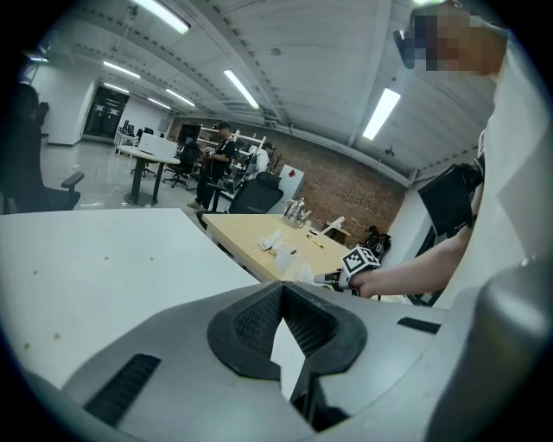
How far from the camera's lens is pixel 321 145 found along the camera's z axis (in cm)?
334.5

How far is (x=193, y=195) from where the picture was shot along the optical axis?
106.76 inches

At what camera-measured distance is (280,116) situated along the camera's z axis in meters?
3.04

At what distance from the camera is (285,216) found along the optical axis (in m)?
1.05

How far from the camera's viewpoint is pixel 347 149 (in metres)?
2.84

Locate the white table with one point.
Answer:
(104, 276)

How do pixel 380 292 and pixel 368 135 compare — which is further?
pixel 368 135

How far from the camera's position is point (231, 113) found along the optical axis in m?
3.61

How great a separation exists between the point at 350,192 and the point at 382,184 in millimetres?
950

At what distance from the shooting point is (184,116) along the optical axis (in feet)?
12.06

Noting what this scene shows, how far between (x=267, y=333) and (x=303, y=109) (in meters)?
3.67

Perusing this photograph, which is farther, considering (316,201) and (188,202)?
(316,201)

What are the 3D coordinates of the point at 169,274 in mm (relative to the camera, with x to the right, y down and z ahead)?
(-219, 113, 203)

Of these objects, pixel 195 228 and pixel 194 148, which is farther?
pixel 194 148

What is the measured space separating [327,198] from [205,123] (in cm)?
511.8

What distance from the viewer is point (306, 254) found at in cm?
63.1

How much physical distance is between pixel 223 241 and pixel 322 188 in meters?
3.36

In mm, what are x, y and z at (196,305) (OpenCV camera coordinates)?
(-49, 51, 61)
